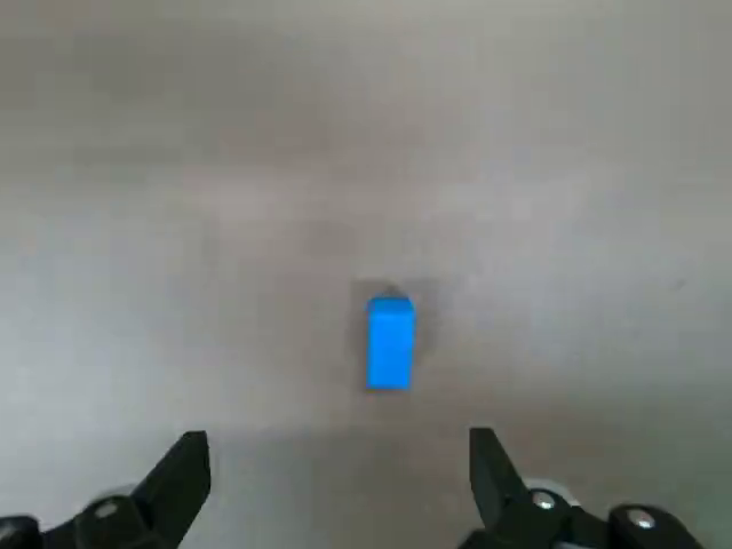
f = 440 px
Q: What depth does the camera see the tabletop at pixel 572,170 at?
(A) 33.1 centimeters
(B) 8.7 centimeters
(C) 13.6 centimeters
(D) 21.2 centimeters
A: (D)
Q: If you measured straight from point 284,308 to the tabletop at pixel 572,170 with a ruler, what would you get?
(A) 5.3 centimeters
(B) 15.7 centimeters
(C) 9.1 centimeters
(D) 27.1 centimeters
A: (B)
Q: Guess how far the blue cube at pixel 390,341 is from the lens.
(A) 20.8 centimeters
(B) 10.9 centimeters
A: (A)
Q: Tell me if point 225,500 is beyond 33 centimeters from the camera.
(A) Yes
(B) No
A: (B)
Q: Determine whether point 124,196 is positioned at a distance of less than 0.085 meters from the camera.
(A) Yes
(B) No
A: (B)
